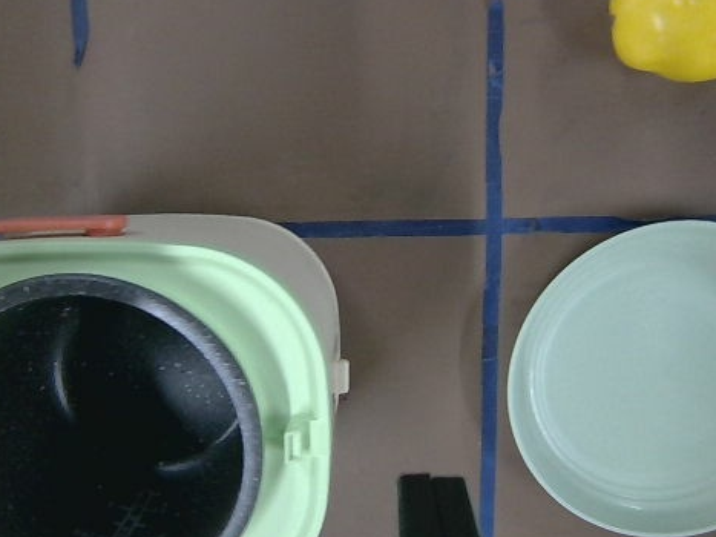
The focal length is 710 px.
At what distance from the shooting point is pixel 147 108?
42.8cm

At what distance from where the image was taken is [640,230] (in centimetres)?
40.5

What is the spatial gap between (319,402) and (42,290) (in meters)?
0.113

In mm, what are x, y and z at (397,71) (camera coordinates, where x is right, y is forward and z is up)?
(24, 417, 117)

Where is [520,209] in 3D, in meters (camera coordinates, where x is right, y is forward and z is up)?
(0.099, 0.429, 0.036)

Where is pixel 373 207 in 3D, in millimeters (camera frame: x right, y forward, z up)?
(9, 433, 37)

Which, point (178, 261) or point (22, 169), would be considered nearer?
point (178, 261)

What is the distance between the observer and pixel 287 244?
38.4 cm

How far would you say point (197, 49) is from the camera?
42.0 centimetres

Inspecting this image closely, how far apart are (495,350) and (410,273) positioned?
7.4cm

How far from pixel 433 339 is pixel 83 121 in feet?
0.824

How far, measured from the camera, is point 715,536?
1.522ft

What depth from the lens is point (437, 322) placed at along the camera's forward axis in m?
0.445

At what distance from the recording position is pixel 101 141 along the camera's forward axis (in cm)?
43.3

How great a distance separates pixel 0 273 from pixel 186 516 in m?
0.141

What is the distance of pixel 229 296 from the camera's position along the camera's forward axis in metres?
0.266

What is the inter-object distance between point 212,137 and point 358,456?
0.223 metres

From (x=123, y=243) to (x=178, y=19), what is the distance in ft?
0.654

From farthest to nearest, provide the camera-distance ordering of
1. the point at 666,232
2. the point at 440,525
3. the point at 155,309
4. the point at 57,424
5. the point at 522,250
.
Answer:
1. the point at 522,250
2. the point at 666,232
3. the point at 57,424
4. the point at 155,309
5. the point at 440,525

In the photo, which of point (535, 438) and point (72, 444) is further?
point (535, 438)

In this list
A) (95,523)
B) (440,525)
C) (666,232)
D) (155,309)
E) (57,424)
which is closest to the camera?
(440,525)

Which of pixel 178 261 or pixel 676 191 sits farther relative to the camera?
pixel 676 191

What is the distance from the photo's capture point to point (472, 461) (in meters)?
0.462
